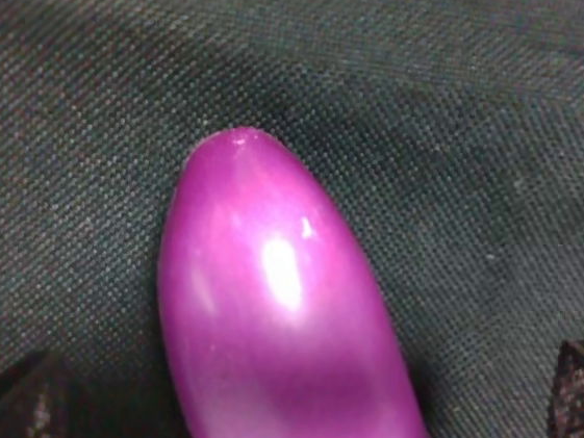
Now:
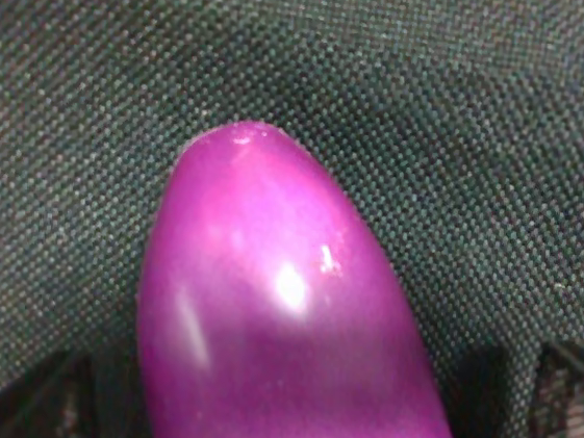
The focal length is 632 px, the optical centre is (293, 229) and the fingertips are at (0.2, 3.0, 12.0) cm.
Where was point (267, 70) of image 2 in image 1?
[255, 88]
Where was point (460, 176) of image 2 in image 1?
[409, 170]
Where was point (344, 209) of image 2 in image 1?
[319, 193]
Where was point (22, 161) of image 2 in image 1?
[56, 163]
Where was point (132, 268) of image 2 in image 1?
[146, 251]
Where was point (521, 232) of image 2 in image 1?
[458, 214]
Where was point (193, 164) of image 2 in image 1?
[201, 160]
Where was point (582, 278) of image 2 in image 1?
[507, 250]
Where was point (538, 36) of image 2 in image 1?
[464, 60]
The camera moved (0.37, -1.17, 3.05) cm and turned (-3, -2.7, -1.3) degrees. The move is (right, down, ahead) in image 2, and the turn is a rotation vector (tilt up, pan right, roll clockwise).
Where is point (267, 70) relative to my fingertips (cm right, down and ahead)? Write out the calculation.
Match in image 1: (255, 88)
Lens distortion: small
Without the rotation = (255, 88) rotated by (3, 2.7, 1.3) degrees = (288, 53)
Disparity in x = 288 - 267 = 21 px
Pixels from centre = 288 - 293 = -5 px
Depth = (focal length × move right - pixels from centre × move ahead) / disparity = (632 × 0.37 - (-5) × 3.05) / 21 = (233.84 - (-15.25)) / 21 = 249.09 / 21 = 11.9 cm
Right of the camera = (x - centre x) × depth / focal length = (267 - 293) × 11.9 / 632 = -0.5 cm
Down from the camera = (y - centre y) × depth / focal length = (70 - 229) × 11.9 / 632 = -3.0 cm
From the fingertips = (right, down, depth) - fingertips = (-0.5, -3.0, 11.9) - (0.2, 3.0, 12.0) = (-0.7, -6.0, -0.1) cm
Would closing now pinch that exact spot? no
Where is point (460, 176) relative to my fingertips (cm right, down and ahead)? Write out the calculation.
Match in image 1: (409, 170)
Lens distortion: small
Without the rotation = (409, 170) rotated by (3, 2.7, 1.3) degrees = (443, 139)
Disparity in y = 139 - 176 = -37 px
Pixels from centre = 139 - 229 = -90 px
Depth = (focal length × move down - pixels from centre × move ahead) / disparity = (632 × (-1.17) - (-90) × 3.05) / (-37) = (-739.44 - (-274.5)) / (-37) = -464.94 / (-37) = 12.6 cm
Right of the camera = (x - centre x) × depth / focal length = (460 - 293) × 12.6 / 632 = 3.3 cm
Down from the camera = (y - centre y) × depth / focal length = (176 - 229) × 12.6 / 632 = -1.1 cm
From the fingertips = (right, down, depth) - fingertips = (3.3, -1.1, 12.6) - (0.2, 3.0, 12.0) = (3.1, -4.1, 0.6) cm
Would closing now pinch that exact spot? no
